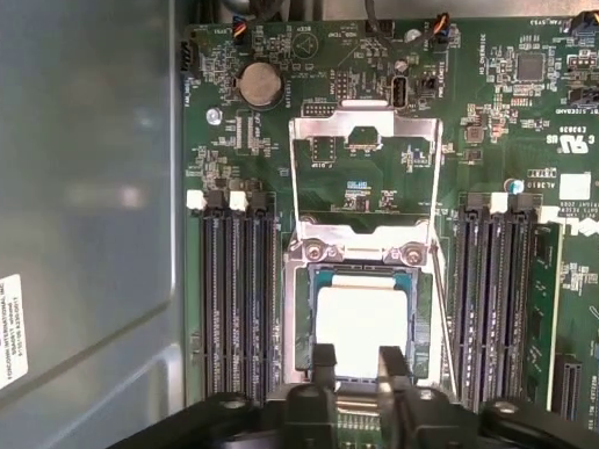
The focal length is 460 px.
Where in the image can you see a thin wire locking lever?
[444, 310]

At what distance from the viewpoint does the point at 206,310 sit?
0.763 ft

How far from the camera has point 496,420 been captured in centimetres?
10.0

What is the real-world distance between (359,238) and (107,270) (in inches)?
4.16

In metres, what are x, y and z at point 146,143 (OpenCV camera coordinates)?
(-0.065, -0.035, 0.199)

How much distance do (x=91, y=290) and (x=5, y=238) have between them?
47 mm

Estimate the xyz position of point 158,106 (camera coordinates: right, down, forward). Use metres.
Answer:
(-0.063, -0.053, 0.207)

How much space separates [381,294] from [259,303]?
0.197 ft

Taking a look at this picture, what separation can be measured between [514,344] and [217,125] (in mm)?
175

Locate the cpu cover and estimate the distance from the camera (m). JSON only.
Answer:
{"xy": [365, 241], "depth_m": 0.209}

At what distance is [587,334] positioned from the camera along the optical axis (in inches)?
8.12

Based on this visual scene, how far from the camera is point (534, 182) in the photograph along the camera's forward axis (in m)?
0.203

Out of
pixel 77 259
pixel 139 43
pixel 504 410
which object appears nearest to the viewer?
pixel 504 410

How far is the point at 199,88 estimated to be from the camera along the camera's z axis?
22.5 cm

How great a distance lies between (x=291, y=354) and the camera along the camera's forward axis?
0.749 feet

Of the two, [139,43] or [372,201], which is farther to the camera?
[372,201]

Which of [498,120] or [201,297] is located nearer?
[498,120]

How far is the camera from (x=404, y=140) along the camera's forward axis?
21.1 cm

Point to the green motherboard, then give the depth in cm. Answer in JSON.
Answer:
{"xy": [528, 168], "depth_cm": 20.3}

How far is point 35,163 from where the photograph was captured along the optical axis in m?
0.129
